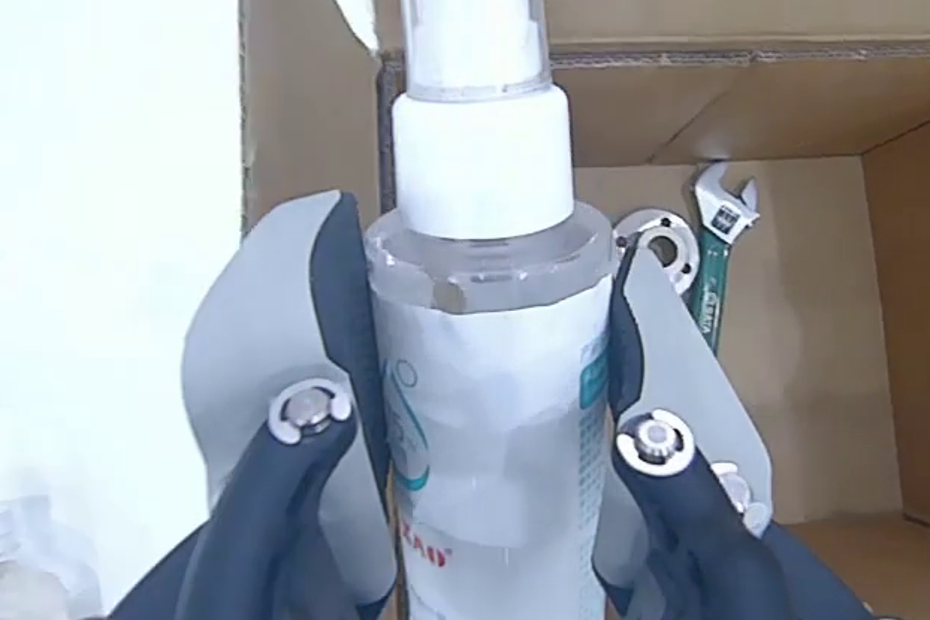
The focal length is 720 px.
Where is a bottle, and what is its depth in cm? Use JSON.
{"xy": [491, 275], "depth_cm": 9.7}
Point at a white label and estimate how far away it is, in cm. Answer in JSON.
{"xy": [497, 401], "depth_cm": 10.5}
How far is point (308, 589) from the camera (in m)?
0.081
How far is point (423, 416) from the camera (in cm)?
11.1
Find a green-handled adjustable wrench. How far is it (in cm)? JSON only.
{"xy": [730, 214], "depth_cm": 35.8}
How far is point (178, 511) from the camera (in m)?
0.403
